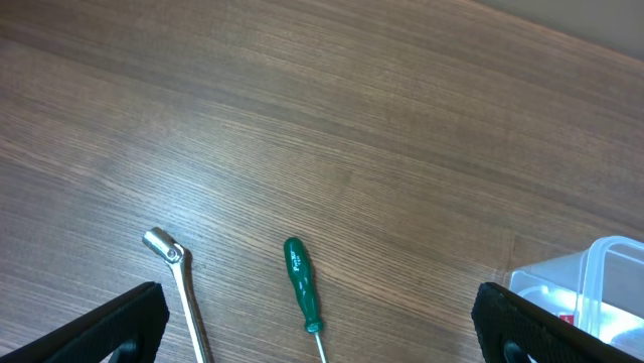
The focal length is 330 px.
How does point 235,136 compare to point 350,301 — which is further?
point 235,136

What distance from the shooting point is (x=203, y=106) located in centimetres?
31.7

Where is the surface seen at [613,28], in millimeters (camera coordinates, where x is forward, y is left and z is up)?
(387, -346, 183)

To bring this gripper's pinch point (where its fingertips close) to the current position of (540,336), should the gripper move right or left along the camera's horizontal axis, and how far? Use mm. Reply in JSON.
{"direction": "right", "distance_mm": 46}

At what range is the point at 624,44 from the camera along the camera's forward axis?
1.309 ft

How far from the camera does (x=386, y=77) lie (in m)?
0.353

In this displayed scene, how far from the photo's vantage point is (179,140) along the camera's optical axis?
302 millimetres

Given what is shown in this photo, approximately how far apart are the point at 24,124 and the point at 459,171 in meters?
0.407

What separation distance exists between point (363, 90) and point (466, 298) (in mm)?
222

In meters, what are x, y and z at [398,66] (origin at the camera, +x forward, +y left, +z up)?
(0.359, -0.083, 0.128)

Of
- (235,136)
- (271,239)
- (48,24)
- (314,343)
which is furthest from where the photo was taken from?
(48,24)

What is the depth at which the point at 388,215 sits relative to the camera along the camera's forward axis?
0.977 ft

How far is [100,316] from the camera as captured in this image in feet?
0.231

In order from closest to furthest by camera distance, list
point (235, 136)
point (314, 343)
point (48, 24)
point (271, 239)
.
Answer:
point (314, 343), point (271, 239), point (235, 136), point (48, 24)

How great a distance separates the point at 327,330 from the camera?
25.8 centimetres

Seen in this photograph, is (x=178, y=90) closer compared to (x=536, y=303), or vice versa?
(x=536, y=303)

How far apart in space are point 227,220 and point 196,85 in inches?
5.64

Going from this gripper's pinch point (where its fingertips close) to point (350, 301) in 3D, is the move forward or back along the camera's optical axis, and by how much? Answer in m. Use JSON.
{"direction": "forward", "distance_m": 0.172}

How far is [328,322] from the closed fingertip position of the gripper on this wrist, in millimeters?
183

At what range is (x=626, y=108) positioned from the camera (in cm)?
37.4

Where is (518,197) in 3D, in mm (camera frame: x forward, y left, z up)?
(318, -192, -14)

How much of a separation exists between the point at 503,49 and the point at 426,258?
0.275m

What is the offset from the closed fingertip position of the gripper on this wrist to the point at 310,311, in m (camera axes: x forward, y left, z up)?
(0.157, 0.009, -0.066)

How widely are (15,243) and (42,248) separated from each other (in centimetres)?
2.1

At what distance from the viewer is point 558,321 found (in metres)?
0.069

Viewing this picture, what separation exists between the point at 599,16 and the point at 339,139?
1.146 feet
